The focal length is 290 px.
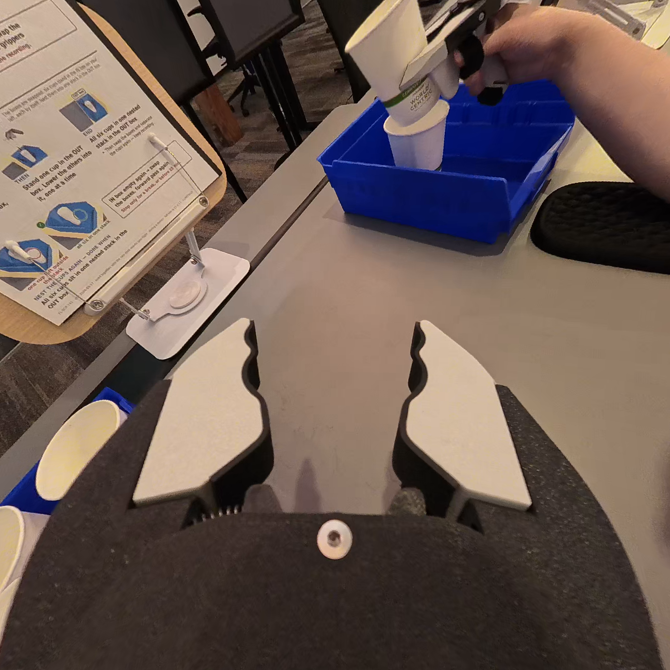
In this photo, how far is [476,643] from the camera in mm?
39

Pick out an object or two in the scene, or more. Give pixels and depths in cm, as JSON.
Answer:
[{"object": "cup", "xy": [416, 143], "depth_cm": 40.4}]

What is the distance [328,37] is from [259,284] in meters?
4.731

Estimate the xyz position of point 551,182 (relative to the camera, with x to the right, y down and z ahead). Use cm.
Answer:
(31.7, -22.3, 42.1)

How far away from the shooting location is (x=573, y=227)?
0.348 m

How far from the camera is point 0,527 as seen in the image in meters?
0.255

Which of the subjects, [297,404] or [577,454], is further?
[297,404]

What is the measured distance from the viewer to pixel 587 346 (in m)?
0.291

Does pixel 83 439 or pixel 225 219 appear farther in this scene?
pixel 225 219

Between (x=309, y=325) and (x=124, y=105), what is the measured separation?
1.141 ft

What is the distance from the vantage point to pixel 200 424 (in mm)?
74

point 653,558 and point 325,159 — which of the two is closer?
point 653,558

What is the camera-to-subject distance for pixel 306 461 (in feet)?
1.031

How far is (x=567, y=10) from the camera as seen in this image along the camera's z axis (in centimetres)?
30.5

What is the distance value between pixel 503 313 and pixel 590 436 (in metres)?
0.145

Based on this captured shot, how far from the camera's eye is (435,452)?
6.8cm

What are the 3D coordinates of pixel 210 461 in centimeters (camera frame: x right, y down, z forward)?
(-2.8, 2.9, 6.5)

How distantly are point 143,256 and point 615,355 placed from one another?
535mm
